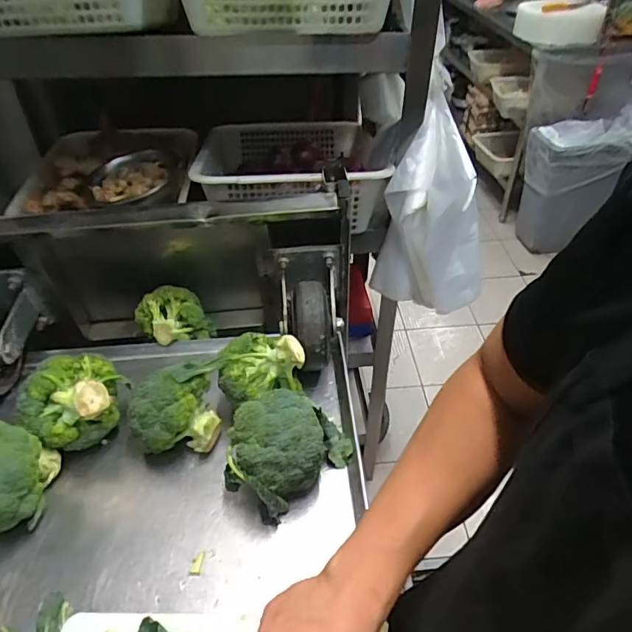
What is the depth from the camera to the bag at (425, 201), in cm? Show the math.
Edges: (436, 59), (396, 300)
True size across the view ≈ 42.4 cm
Size in the image = √((436 − 396)² + (300 − 59)²) = 244 px
Focal length ≈ 490 px
Distance = focal length × true size / size in the image = 490 × 42.4 / 244 = 85.1 cm
